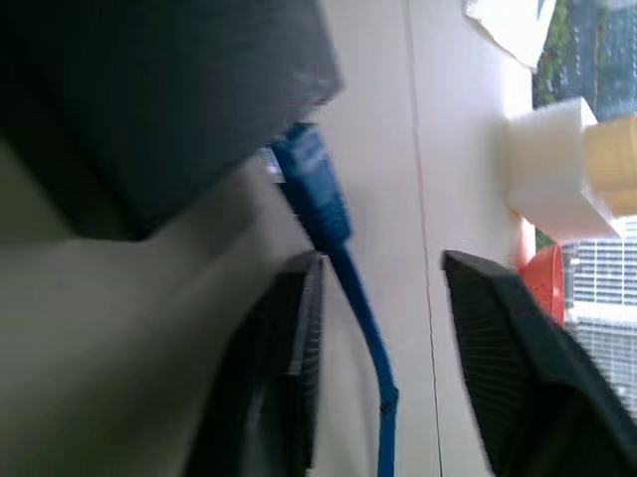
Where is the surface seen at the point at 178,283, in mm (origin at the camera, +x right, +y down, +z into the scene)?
(-26, 9, 75)

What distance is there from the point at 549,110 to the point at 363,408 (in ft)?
0.917

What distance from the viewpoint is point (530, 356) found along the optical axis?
0.060m

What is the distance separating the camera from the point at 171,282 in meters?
0.074

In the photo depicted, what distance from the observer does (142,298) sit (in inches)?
2.77

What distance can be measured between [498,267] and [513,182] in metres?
0.247

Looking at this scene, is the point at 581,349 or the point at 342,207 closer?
the point at 581,349

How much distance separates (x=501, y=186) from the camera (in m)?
0.289

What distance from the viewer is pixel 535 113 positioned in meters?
0.300

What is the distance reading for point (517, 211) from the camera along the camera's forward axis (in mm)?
315

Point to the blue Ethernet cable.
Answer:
(330, 225)

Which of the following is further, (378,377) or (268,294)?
(378,377)

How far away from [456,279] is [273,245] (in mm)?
44

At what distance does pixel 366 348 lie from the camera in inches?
4.74

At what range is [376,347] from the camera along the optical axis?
0.357 ft

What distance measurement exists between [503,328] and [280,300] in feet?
0.133

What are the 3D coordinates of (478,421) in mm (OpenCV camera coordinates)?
(33, 37, 79)

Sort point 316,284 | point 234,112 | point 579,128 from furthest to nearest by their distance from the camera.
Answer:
point 579,128 → point 316,284 → point 234,112
